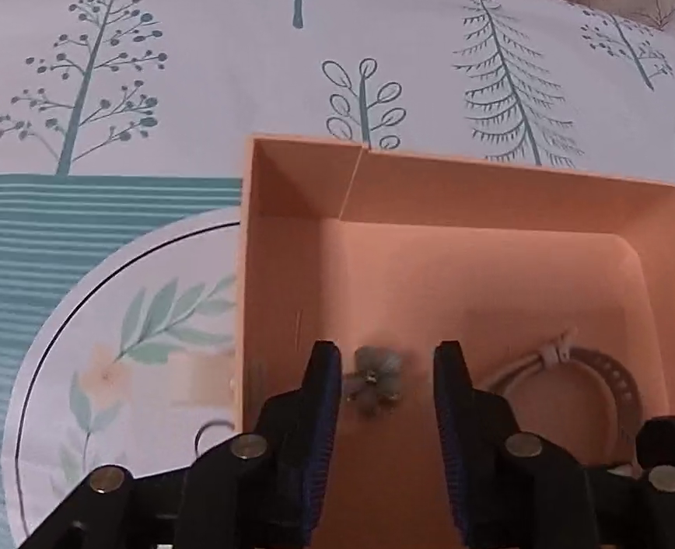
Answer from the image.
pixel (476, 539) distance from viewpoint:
0.07 m
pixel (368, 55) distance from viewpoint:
0.22 m
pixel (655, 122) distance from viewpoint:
0.24 m
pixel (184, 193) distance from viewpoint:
0.18 m
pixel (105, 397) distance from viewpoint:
0.15 m
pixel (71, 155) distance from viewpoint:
0.18 m
